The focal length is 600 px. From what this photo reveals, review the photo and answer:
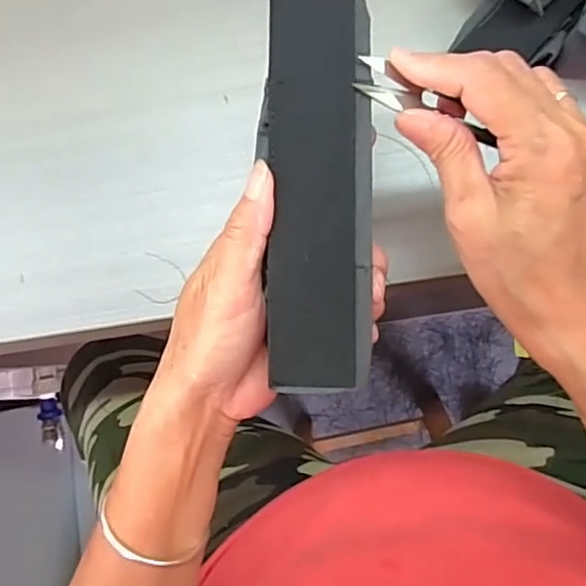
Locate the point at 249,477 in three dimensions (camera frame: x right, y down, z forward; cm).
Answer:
(-3.3, 14.3, 46.6)

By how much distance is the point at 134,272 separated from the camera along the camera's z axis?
15.44 inches

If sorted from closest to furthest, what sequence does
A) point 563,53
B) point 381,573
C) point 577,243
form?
point 577,243 < point 381,573 < point 563,53

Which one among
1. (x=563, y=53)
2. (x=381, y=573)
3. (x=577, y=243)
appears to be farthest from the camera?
(x=563, y=53)

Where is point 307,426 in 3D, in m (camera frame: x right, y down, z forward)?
(0.026, 0.236, 1.060)

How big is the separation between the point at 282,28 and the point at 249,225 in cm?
8.8

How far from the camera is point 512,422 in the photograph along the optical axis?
1.556 feet

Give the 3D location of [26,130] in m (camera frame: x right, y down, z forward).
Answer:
(-0.181, -0.111, 0.414)

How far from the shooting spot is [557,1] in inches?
13.73

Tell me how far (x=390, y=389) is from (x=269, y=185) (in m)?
0.88

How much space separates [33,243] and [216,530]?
24.0 centimetres

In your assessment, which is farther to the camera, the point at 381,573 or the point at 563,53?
the point at 563,53

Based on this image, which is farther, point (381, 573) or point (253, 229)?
point (381, 573)

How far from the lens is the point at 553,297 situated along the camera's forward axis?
242mm

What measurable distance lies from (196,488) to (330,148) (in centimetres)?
17.8

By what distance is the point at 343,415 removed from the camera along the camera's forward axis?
1077 millimetres

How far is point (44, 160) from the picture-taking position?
1.353 ft

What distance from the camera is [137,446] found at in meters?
0.29

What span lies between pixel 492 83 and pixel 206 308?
14.9cm

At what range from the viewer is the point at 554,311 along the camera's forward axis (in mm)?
244

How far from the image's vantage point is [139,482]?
291 mm

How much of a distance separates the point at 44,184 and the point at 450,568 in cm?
34.3

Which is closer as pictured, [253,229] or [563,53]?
[253,229]
